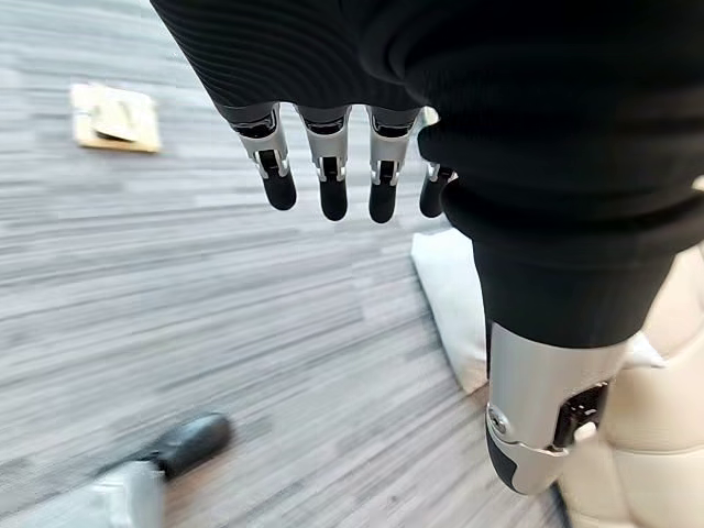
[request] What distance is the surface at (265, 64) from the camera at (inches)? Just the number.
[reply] 3.0
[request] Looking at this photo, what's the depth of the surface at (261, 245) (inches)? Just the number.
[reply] 25.7
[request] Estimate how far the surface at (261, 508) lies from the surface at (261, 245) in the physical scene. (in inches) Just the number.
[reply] 17.6
